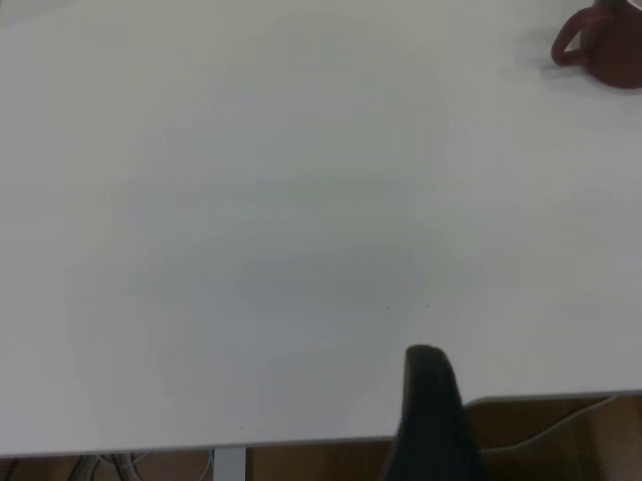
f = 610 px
**Question:** Of the spot at pixel [7, 431] and the spot at pixel [389, 107], which is a longer way from the camera?
**Answer:** That's the spot at pixel [389, 107].

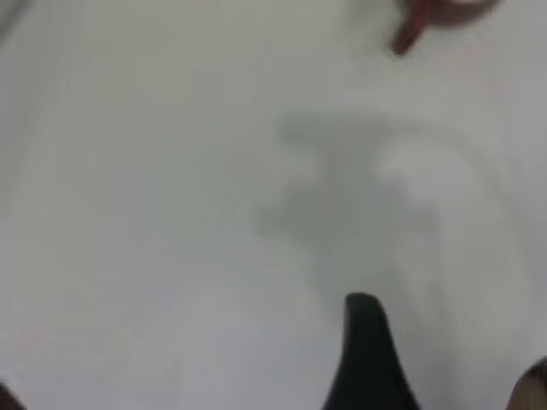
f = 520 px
**Question:** Of the spot at pixel [521, 201] and the spot at pixel [163, 395], which is a longer way from the camera?
**Answer:** That's the spot at pixel [163, 395].

